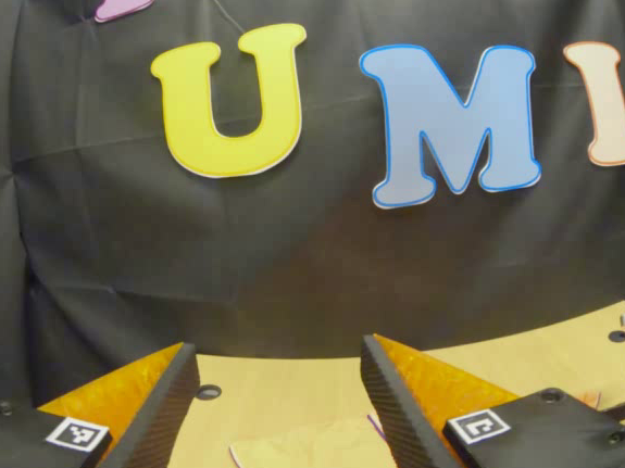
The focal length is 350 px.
- How far does the camera sit from the point at column 282, row 113?
(A) 33 centimetres (B) 63 centimetres
- (B) 63 centimetres
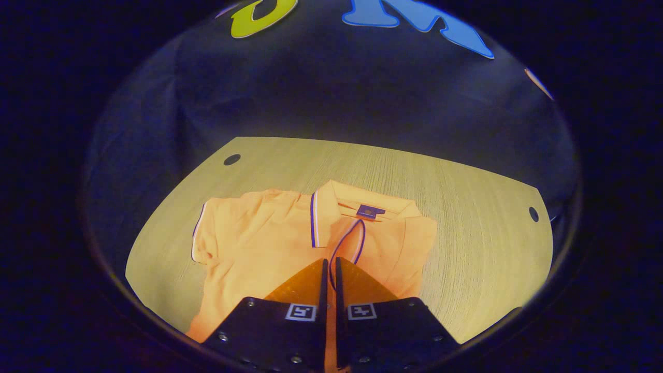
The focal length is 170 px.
- How far does the camera sit from the shirt at column 269, row 243?
(A) 21 centimetres (B) 38 centimetres
- (A) 21 centimetres
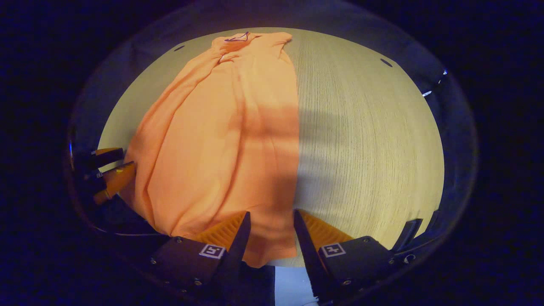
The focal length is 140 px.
- How far does the camera sit from the cloth at column 272, row 127?
(A) 15 centimetres (B) 52 centimetres (C) 27 centimetres (D) 8 centimetres
- (A) 15 centimetres
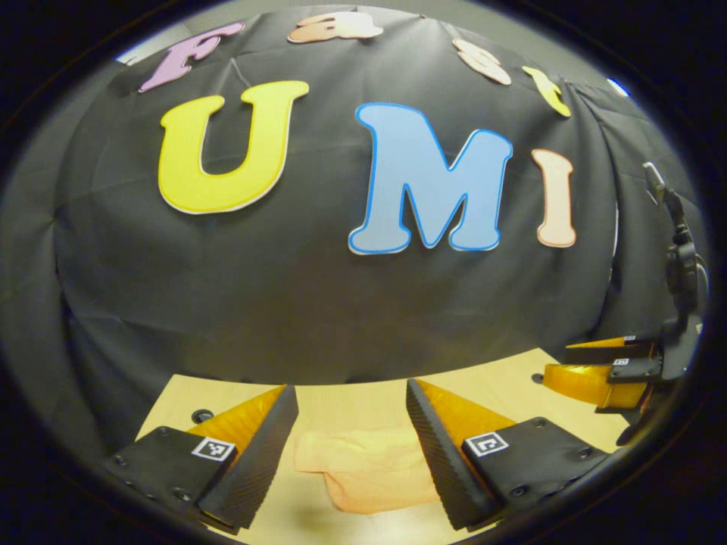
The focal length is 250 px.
- How far does the camera sit from the light wooden tabletop at column 348, row 401?
(A) 30 centimetres (B) 80 centimetres (C) 49 centimetres
- (C) 49 centimetres
